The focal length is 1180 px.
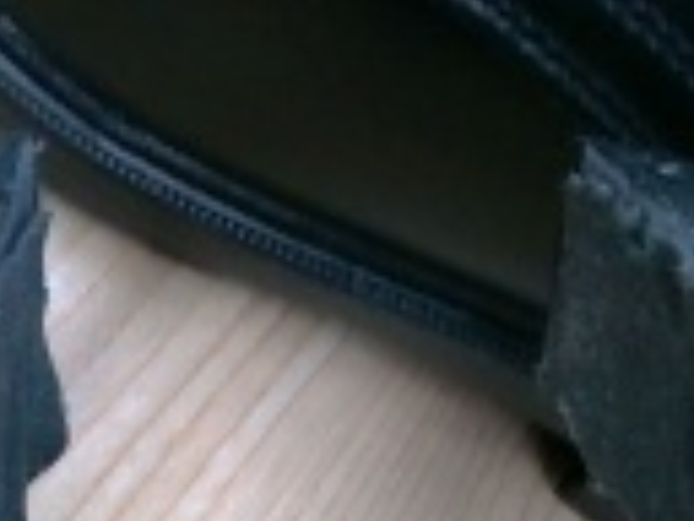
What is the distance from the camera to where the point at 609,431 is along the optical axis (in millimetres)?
102

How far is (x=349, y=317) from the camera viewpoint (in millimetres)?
150

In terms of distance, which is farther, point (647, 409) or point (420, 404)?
point (420, 404)

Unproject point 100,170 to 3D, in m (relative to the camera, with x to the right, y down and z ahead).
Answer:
(-0.030, -0.011, 0.140)

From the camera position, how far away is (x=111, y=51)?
0.13m

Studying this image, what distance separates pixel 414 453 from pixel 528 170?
6.3 centimetres

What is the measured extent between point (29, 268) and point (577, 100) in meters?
0.05

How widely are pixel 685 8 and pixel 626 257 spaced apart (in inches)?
0.95

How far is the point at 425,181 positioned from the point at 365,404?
1.85 inches

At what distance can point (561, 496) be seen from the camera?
166mm

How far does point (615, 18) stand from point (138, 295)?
0.232 ft

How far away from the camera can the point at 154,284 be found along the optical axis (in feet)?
0.50

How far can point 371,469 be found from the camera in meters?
0.16

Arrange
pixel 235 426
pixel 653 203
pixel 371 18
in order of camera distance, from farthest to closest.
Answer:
1. pixel 235 426
2. pixel 371 18
3. pixel 653 203

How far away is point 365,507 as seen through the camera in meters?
0.15

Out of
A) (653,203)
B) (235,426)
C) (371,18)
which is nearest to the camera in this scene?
(653,203)

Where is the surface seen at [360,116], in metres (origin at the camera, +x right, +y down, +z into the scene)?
(0.001, -0.015, 0.125)

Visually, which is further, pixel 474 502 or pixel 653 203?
pixel 474 502

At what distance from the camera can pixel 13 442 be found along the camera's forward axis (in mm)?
92

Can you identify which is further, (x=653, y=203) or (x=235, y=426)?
(x=235, y=426)

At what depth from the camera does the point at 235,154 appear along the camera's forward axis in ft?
0.45

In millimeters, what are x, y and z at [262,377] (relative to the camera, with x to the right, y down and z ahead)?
(-11, 15, 154)
